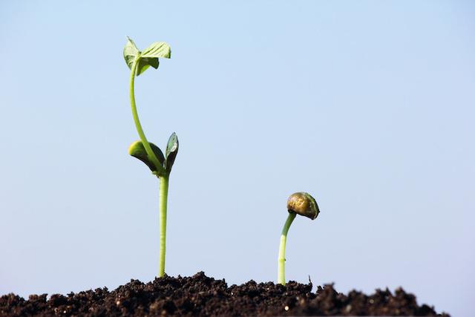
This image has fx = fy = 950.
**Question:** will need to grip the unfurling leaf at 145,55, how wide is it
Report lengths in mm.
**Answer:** roughly 19 millimetres

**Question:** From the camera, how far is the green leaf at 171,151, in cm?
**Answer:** roughly 38.1 centimetres

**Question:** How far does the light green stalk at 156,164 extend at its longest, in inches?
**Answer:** roughly 3.5 inches

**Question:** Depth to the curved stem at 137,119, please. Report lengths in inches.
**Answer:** roughly 14.7 inches

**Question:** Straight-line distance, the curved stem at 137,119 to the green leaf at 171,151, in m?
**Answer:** roughly 0.019 metres

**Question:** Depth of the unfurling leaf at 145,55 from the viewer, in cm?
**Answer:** roughly 37.9 centimetres

